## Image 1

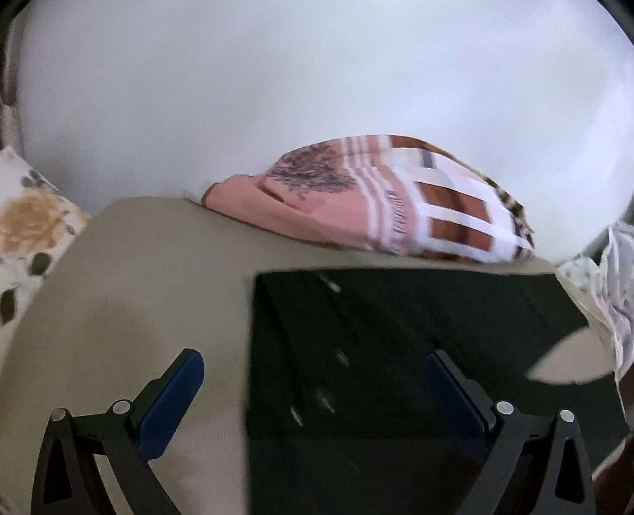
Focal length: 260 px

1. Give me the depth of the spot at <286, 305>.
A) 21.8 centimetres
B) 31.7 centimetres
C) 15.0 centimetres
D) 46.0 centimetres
B
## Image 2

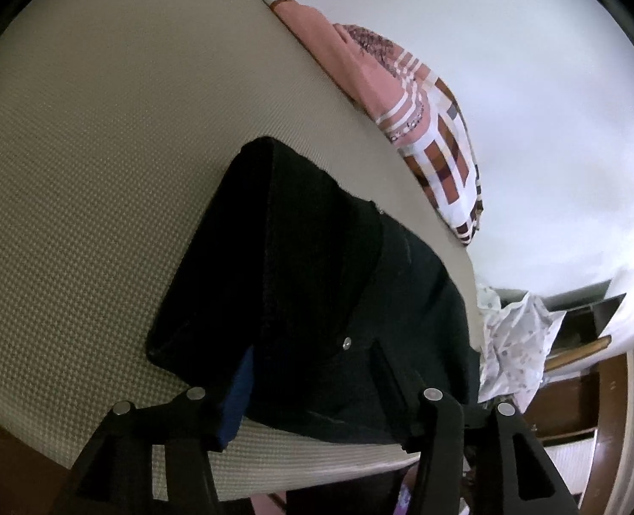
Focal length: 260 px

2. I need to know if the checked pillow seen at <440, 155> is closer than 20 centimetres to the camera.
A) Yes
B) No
B
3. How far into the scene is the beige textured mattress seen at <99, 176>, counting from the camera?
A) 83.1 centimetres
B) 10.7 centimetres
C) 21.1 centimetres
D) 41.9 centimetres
B
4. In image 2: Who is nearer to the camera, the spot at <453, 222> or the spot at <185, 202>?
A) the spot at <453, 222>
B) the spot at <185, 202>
B
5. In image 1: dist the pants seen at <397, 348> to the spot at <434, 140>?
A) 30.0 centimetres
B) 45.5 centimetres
B
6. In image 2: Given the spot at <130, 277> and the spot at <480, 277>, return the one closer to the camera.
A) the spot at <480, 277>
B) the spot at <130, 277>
B
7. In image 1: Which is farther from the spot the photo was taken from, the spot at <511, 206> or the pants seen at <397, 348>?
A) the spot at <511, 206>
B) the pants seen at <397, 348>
A
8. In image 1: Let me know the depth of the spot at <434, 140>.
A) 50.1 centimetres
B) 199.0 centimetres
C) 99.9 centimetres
A
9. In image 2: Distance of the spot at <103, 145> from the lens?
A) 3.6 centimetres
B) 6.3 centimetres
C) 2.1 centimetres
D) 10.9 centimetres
D
